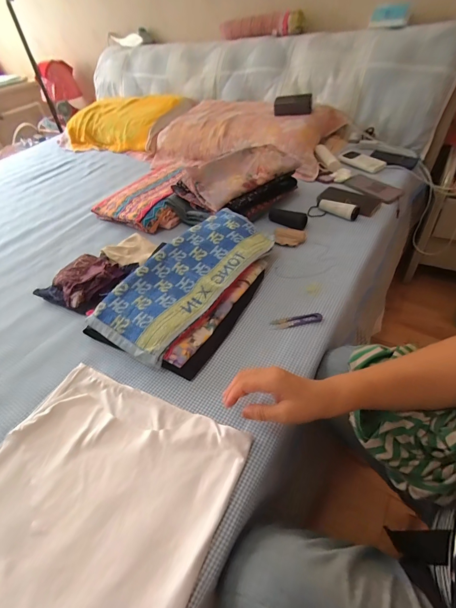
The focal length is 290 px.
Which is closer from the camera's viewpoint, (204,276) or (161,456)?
(161,456)

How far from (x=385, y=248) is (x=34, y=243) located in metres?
1.017

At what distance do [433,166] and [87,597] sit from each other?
1.601 m

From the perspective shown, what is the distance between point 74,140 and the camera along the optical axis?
142.5 cm

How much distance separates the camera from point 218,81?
1.323 metres

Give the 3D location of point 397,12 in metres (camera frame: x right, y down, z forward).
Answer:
(0.549, -0.944, 0.952)

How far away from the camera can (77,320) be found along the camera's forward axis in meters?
0.605

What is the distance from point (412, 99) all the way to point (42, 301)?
1.288m

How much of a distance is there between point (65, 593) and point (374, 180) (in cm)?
110.6

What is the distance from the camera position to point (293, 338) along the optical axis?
559 mm

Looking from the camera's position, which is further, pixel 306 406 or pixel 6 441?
pixel 6 441

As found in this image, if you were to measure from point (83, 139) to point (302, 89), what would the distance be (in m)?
1.014

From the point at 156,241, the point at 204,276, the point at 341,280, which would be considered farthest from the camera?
the point at 156,241

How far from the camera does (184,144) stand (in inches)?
45.13

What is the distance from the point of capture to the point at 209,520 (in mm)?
356

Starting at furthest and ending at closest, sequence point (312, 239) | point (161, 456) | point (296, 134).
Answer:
point (296, 134), point (312, 239), point (161, 456)

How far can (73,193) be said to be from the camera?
1.086m

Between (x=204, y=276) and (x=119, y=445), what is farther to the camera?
(x=204, y=276)

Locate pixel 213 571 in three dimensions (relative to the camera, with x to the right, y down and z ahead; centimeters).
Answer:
(-1.7, 30.8, 33.9)

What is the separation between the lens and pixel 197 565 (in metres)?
0.329

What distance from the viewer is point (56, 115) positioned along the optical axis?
1.890 meters

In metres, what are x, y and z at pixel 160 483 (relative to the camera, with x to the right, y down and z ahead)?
(-0.090, 0.239, 0.393)

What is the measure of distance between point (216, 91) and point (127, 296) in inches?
49.93
